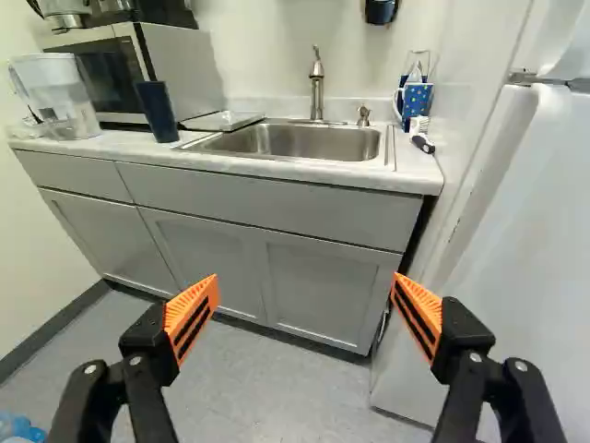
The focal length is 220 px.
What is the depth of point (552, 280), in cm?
31.6
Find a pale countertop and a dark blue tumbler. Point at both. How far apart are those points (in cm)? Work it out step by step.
Pale countertop: at (120, 142), depth ≈ 71.5 cm
Dark blue tumbler: at (159, 111), depth ≈ 64.8 cm
Difference across the image ≈ 18.8 cm
Depth difference = 71.5 − 64.8 = 6.7 cm
Total distance = √(difference across the image² + depth difference²) = √(18.8² + 6.7²) = 20.0 cm
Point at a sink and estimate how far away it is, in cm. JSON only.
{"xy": [299, 141], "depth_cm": 94.7}
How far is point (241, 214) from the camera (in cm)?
66.4
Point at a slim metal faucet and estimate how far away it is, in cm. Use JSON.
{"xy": [316, 83], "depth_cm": 88.2}
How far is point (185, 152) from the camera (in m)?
0.620
